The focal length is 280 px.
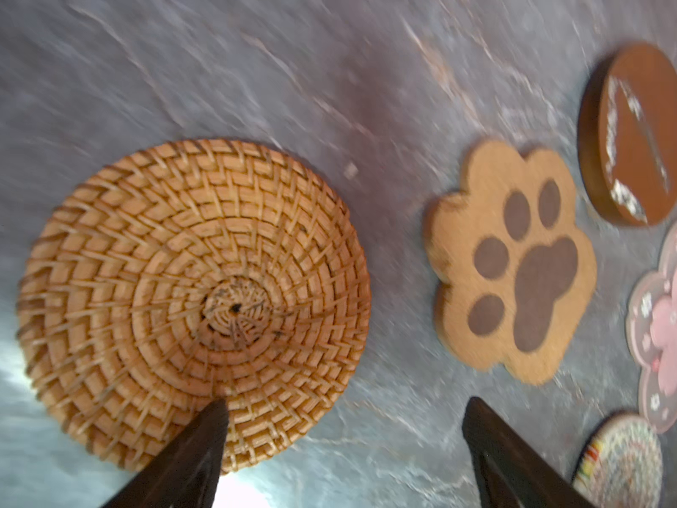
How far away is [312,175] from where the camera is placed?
10.4 cm

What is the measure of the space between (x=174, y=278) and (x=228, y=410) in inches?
1.80

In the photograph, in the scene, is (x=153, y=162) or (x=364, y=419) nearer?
(x=153, y=162)

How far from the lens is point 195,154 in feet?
0.300

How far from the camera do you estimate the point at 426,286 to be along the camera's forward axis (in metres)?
0.134

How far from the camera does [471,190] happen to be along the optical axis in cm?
13.4

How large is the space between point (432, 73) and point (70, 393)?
0.171 m

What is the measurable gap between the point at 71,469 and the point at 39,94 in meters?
0.103

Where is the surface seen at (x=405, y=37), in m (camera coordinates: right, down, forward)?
(0.029, -0.089, 0.124)

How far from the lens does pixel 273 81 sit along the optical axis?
0.344 feet

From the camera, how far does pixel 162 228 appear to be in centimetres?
8.8

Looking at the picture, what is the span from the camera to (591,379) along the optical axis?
0.186m

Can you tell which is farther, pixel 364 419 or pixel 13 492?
pixel 364 419

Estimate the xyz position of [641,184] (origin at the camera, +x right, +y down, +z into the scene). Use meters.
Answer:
(0.192, -0.041, 0.176)

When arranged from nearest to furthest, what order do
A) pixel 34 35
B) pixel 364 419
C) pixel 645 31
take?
1. pixel 34 35
2. pixel 364 419
3. pixel 645 31

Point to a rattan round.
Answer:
(193, 303)

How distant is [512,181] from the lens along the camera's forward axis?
0.469 feet

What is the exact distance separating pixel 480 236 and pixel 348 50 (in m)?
0.097
